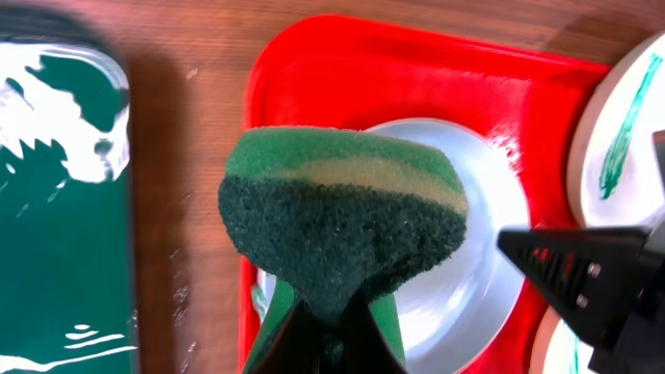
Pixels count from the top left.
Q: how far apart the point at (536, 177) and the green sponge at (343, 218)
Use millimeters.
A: 238 millimeters
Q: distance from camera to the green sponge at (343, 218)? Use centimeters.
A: 7.4 centimeters
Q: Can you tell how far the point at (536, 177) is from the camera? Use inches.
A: 10.1 inches
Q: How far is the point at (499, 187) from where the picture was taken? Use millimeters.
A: 238 millimeters
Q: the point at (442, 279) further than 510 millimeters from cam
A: No
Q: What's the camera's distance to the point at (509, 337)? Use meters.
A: 0.283 meters
